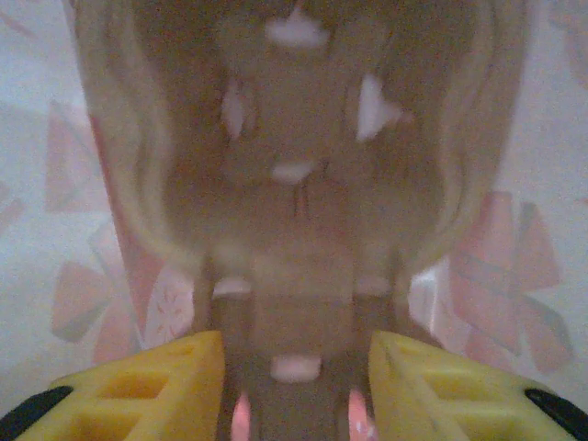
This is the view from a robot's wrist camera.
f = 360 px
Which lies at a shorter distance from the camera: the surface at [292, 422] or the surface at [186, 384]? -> the surface at [186, 384]
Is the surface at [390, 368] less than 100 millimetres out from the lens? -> yes
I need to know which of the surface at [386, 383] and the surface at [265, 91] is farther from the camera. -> the surface at [265, 91]
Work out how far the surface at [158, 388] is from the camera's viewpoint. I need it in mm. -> 72 millimetres
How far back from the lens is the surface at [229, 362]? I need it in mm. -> 92 millimetres
